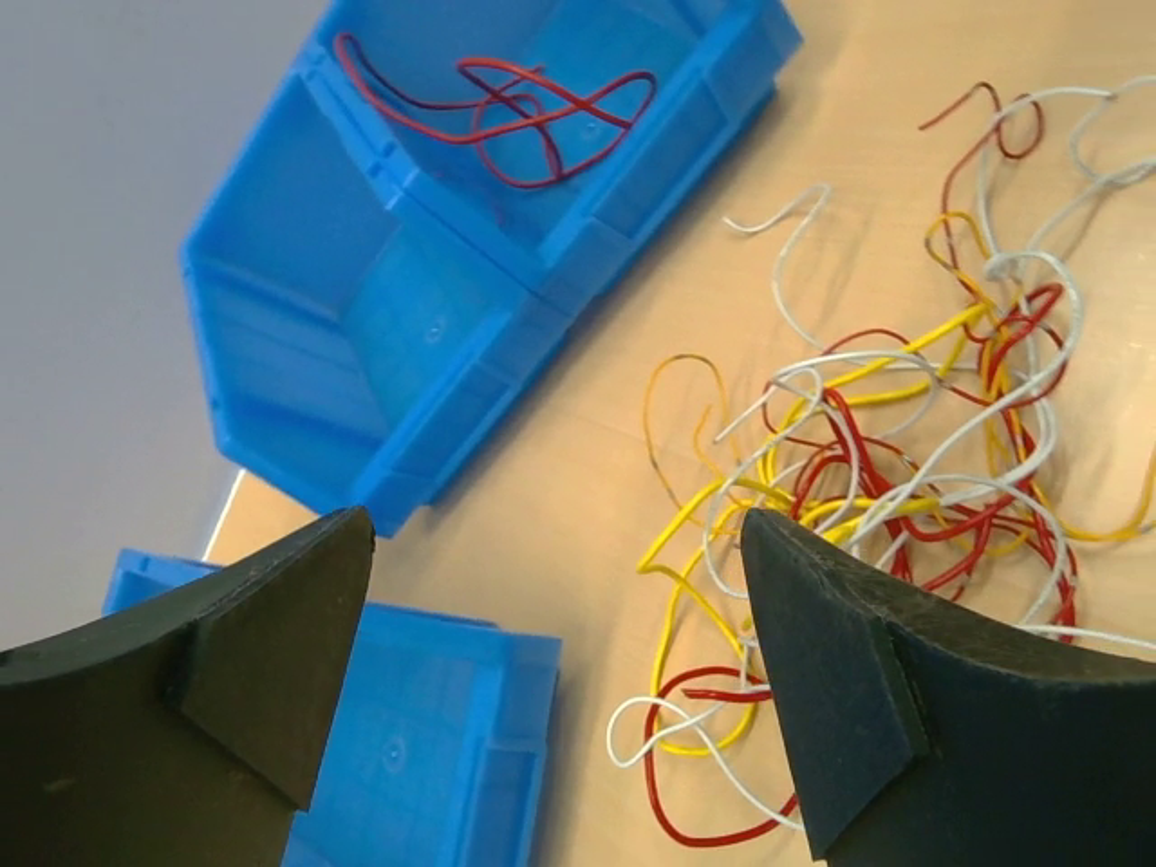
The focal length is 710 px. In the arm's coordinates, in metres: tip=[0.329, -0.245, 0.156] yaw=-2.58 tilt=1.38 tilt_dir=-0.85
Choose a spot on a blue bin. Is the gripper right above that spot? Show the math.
Blue bin: pixel (383, 293)
Spot straight below the gripper: (818, 614)
Offset right in the picture ≈ -0.262 m
Offset up in the picture ≈ 0.249 m
Picture right, in the arm's axes = (cos(yaw), sin(yaw)) = (cos(-2.58), sin(-2.58)) = (-0.846, -0.533)
Picture up, in the arm's axes = (-sin(yaw), cos(yaw)) = (0.533, -0.846)
Move = offset right × picture right + offset up × picture up = -0.262 × (-0.846, -0.533) + 0.249 × (0.533, -0.846) = (0.354, -0.071) m
Target = tip + move = (0.329, -0.245) + (0.354, -0.071) = (0.683, -0.316) m
Distance to move = √(0.354² + (-0.071)²) = 0.361 m
Lined up (within 0.02 m)? 0.361 ≥ 0.02, so no
